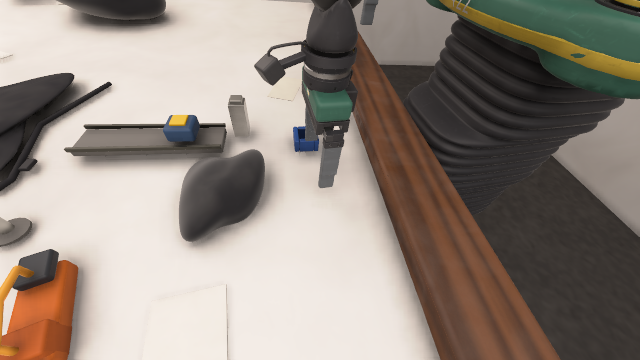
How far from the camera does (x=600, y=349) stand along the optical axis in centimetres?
96.5

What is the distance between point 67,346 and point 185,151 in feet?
1.004

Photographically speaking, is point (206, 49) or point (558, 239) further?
point (558, 239)

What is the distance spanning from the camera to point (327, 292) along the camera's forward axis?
328 mm

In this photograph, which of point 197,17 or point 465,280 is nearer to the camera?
point 465,280

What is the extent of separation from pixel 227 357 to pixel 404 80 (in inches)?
101.89

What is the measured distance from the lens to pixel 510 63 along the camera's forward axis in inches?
18.53

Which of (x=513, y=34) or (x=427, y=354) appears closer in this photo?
(x=427, y=354)

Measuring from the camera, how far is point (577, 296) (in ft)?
3.603

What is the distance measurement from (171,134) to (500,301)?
1.823 ft

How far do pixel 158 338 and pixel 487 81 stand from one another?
73.1 cm

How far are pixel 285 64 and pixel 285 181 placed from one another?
218 mm

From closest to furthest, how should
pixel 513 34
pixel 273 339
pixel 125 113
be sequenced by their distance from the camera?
pixel 273 339, pixel 513 34, pixel 125 113

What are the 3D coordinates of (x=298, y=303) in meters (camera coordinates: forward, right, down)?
(0.316, -0.028, 0.162)

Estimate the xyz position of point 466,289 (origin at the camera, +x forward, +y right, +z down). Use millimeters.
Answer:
(300, 182, 136)

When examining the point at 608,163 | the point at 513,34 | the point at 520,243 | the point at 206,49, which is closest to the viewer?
the point at 513,34

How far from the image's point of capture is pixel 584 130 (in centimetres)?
57.0

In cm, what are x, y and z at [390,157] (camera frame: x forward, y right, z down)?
(44.9, 13.1, -4.2)

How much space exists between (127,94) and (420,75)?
2560mm

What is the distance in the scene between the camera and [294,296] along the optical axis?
32.1cm

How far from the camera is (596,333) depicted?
1.003 metres

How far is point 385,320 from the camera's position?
311 mm

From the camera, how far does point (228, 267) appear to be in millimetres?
340
